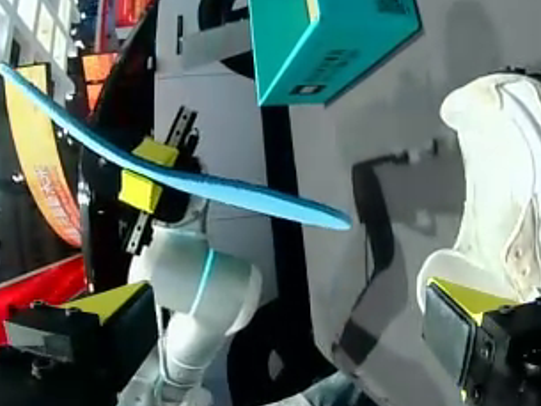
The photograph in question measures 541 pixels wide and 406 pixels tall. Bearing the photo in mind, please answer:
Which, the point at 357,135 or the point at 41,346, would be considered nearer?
the point at 41,346

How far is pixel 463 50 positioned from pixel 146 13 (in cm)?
279.0

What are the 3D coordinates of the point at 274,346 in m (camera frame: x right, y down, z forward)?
(0.016, 1.055, 2.619)

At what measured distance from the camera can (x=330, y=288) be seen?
85.1 centimetres

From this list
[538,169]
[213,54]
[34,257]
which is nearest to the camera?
[538,169]

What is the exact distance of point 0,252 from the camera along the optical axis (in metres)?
5.472

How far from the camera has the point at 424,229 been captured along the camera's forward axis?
470mm

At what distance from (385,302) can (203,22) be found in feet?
8.539

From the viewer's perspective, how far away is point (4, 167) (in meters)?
5.483

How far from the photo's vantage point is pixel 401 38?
0.434 m

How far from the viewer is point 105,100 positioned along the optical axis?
8.093ft

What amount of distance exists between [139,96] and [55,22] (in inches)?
210.10

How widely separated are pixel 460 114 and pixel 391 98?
0.981 ft

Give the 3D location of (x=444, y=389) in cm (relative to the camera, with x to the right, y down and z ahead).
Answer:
(23.3, 26.8, 43.8)

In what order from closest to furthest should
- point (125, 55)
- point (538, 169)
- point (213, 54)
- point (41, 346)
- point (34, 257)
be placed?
point (41, 346), point (538, 169), point (213, 54), point (125, 55), point (34, 257)

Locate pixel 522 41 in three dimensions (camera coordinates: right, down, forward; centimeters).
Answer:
(22.8, -13.9, 26.1)

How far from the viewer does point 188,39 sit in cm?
78.4

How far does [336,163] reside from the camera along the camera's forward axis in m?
0.744

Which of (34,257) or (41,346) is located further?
(34,257)

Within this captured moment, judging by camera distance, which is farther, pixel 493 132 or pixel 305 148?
pixel 305 148

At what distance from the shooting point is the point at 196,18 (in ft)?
8.534

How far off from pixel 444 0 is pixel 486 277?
0.316 meters

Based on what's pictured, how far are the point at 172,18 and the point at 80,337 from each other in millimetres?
2954
